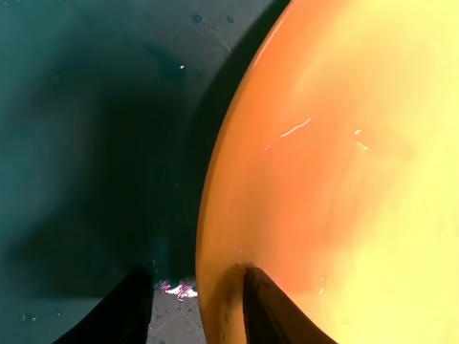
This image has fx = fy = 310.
How far is the plate @ (349,172) from me, looking through this camera?
A. 91 mm B. 152 mm
Answer:
A
Is the plate @ (349,172) left or right of the gripper, and by how much?
A. 45 mm to the right B. 45 mm to the left
Answer:
A
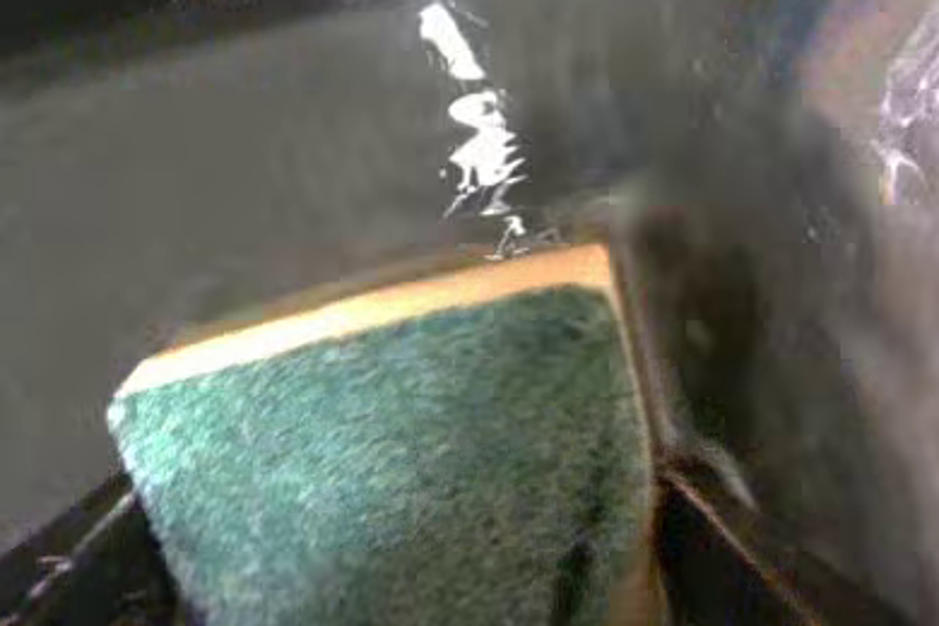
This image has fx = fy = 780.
How far is the green sponge @ (396,432) from me, looking through this camera?
A. 79 mm B. 166 mm C. 733 mm D. 348 mm
Answer:
A
Is the green sponge @ (396,432) left or right of the gripper, and by how much?
Answer:
1 mm to the left
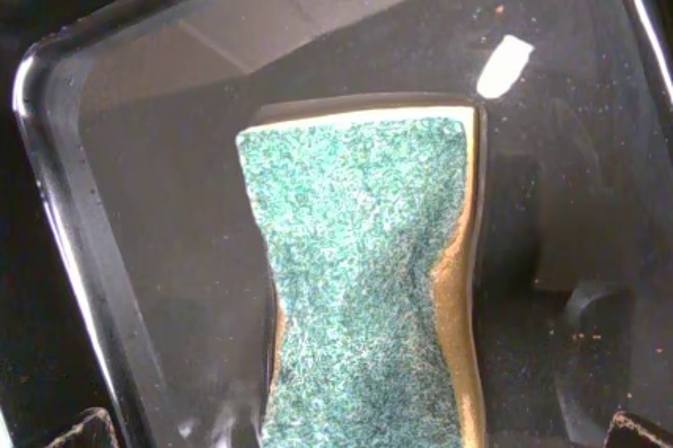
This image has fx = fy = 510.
How far is the green sponge from me, looking through this camera?
A. 65 mm B. 120 mm
Answer:
B
Is the green sponge left or right of the gripper, and by how much?
Answer:
3 mm to the right
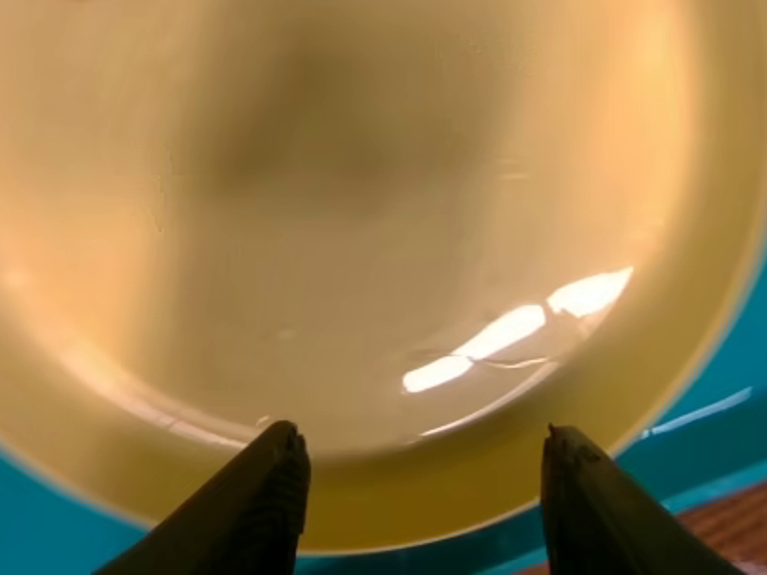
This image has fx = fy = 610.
How far is the plate @ (311,180) from me, looking through this camera?
A. 71 mm B. 135 mm
Answer:
B
Is the plate @ (311,180) left or right of the gripper, and by how much?
A. 24 mm to the right B. 24 mm to the left
Answer:
B
